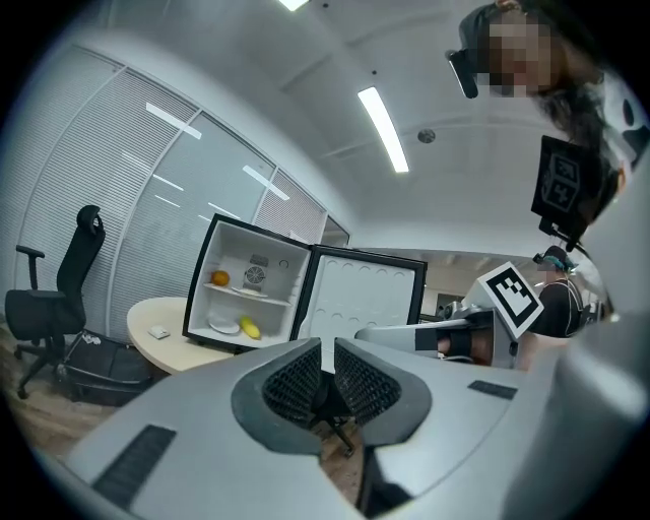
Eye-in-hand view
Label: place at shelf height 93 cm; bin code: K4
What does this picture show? It shows a wide-angle view from a gripper in an office-like room, facing a small open fridge-like box with fruit inside.
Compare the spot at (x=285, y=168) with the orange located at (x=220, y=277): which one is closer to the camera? the orange located at (x=220, y=277)
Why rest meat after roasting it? To help it keep its juices
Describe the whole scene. A gripper with dark textured jaws points toward an open white box with a black frame, which sits on a pale round table and holds some fruit on its shelves. A black office chair stands to the left in front of a wall of glass panels and blinds. On the right are people wearing headgear and some black-and-white square markers.
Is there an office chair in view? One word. Yes
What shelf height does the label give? 93 cm
